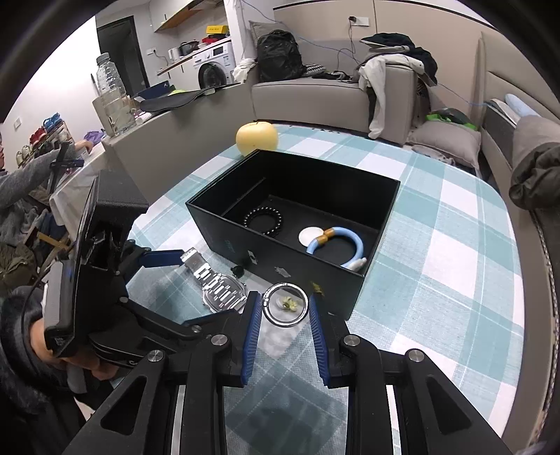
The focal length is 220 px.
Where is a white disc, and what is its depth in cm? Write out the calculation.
Location: (311, 236)
Endpoints: (299, 242), (318, 227)
Size in pixels = sqrt((318 - 299)^2 + (242 - 227)^2) = 24 px
Real size: about 2.8 cm
Depth = focal length * real size / size in pixels = 220 * 2.8 / 24 = 25.7 cm
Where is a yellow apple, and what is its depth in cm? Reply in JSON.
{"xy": [257, 137], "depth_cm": 32.6}
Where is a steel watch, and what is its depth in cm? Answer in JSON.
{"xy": [219, 288], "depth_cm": 19.2}
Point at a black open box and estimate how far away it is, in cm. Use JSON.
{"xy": [350, 276], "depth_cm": 12.5}
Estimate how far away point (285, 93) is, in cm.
124.0
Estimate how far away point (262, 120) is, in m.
1.56
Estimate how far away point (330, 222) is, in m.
0.25
